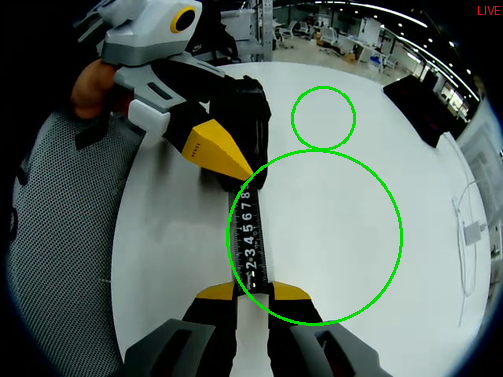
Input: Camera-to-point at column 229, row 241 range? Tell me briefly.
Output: Approximately 14.5cm.
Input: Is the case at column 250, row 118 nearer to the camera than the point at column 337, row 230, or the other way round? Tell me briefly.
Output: The nearer one is the case at column 250, row 118.
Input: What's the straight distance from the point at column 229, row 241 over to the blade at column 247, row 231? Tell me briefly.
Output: That's roughly 3.2cm.
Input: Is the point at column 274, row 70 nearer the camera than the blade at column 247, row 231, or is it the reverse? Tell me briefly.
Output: Pretty sure it's the blade at column 247, row 231.
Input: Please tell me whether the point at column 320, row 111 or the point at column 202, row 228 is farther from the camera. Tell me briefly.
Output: That's the point at column 320, row 111.
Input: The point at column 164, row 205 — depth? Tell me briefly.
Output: About 16.2cm from the camera.
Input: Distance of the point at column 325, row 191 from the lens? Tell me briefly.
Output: Roughly 16.3cm from the viewpoint.
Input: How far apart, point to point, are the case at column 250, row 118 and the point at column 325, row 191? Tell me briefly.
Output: approx 10.5cm
